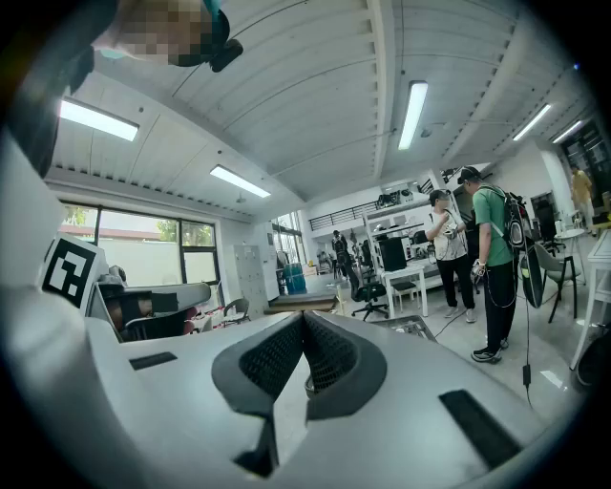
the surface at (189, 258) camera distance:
2.6 m
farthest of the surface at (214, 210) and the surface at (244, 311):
the surface at (214, 210)
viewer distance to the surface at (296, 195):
3.2 m
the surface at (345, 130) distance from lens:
1.8 m
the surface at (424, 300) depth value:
1.6 m
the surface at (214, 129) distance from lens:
1.2 m
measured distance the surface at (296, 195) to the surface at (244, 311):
2.6 m
